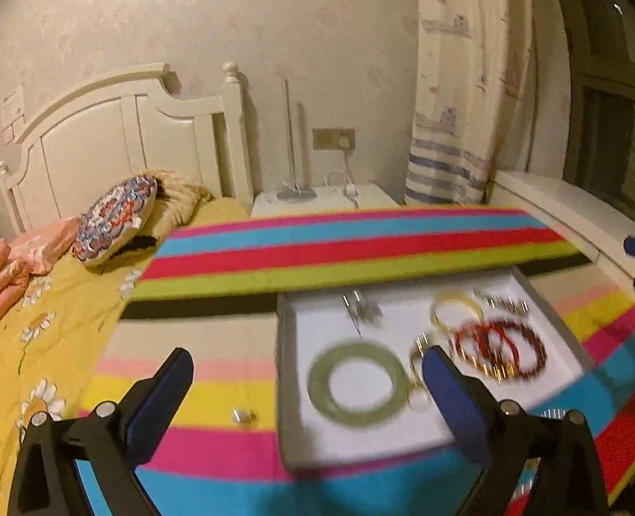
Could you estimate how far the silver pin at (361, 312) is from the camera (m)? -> 0.287 m
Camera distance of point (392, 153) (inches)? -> 44.6 in
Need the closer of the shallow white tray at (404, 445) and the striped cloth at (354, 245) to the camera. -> The shallow white tray
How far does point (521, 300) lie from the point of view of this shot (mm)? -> 275 mm
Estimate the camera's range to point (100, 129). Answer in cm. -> 84.1 cm
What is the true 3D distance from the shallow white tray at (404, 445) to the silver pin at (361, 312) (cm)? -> 14.9 cm
